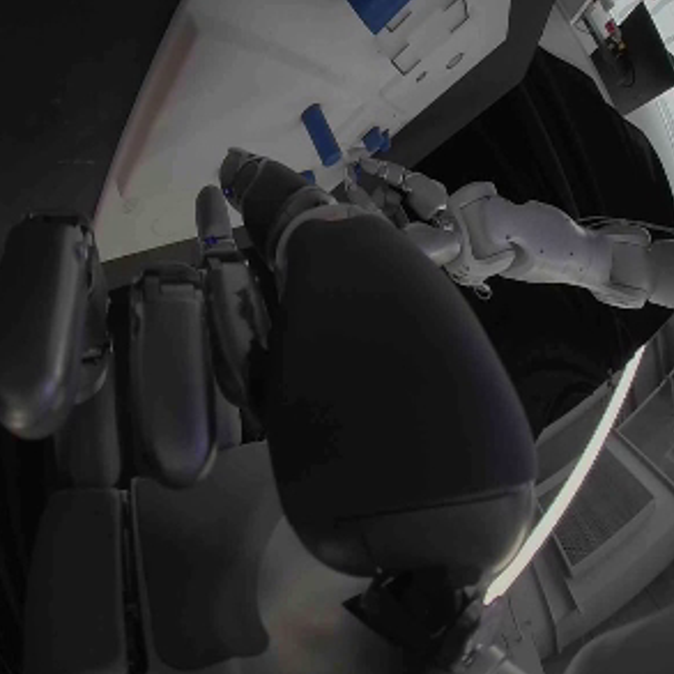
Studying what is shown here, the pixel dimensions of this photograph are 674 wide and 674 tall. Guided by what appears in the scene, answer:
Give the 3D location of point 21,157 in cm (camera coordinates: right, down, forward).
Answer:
(-15.4, -6.3, 8.8)

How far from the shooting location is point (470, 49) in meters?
0.270

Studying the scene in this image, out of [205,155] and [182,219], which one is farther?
[182,219]

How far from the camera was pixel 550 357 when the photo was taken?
1.089 m

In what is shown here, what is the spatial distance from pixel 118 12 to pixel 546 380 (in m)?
1.406

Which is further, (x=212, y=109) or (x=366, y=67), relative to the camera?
(x=366, y=67)

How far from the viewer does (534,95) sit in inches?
41.82

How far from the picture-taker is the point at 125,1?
2.66 inches

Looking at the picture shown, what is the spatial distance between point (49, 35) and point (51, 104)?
0.032 metres

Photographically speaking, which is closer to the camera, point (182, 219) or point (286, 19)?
point (286, 19)

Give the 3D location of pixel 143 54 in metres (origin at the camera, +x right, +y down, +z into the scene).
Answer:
(-0.085, -0.099, 0.094)

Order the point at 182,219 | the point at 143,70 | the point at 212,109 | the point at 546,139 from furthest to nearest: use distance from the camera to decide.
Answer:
the point at 546,139
the point at 182,219
the point at 212,109
the point at 143,70

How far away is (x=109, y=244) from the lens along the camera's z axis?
0.676 feet

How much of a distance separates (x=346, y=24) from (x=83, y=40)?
145 millimetres

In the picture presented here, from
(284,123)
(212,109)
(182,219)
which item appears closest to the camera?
(212,109)

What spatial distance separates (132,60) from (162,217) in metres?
0.144

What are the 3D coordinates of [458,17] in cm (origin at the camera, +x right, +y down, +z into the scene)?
(10.0, -18.1, 16.9)

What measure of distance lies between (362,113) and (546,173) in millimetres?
1296

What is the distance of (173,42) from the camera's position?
0.093m

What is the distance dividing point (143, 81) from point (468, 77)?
42.8cm

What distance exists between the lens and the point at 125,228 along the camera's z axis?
0.202 metres

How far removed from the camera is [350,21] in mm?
146

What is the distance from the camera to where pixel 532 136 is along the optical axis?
1.106 m
